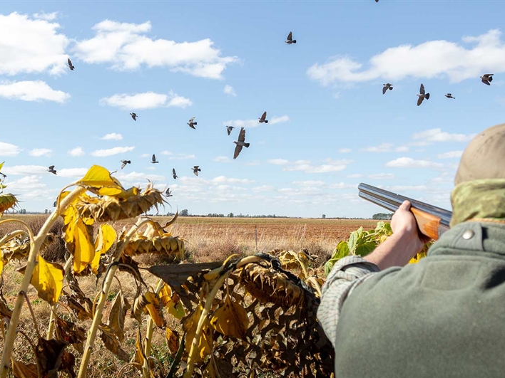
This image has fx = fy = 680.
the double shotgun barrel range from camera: 1.5 m
